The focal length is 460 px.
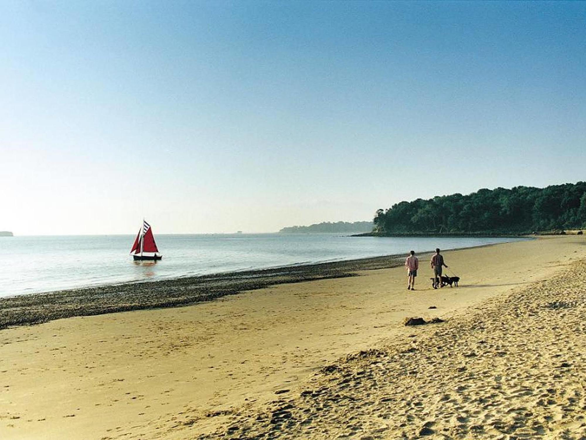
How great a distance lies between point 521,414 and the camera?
5965 millimetres

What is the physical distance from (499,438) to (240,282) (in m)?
25.6

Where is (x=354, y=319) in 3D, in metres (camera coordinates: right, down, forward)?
(2.07, 3.33, 15.31)

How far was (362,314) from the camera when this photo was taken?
1605 centimetres

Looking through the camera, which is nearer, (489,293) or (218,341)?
(218,341)

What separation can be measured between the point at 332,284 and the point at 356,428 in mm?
21325

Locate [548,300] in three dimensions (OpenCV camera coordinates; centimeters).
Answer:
(830, 263, 1479)

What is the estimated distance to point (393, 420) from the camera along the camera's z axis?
611cm

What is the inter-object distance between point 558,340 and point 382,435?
592cm

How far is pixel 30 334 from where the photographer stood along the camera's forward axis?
15.0 meters

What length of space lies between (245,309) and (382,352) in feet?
31.5

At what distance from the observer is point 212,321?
1612cm

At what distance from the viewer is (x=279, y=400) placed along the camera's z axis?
24.2 feet

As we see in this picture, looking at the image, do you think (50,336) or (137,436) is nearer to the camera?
(137,436)

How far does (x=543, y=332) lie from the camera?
1043 centimetres

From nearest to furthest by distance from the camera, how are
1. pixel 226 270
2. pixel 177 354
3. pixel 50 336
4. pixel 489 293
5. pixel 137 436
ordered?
pixel 137 436 < pixel 177 354 < pixel 50 336 < pixel 489 293 < pixel 226 270

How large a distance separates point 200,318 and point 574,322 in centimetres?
1180

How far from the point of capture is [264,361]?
10359mm

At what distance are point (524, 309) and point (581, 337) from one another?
3.93 meters

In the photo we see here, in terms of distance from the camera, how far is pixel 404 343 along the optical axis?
1065cm

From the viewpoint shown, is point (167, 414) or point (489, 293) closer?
point (167, 414)

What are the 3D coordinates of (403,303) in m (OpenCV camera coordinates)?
(4.43, 3.35, 18.23)

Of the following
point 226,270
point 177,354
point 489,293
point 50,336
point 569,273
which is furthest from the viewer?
point 226,270
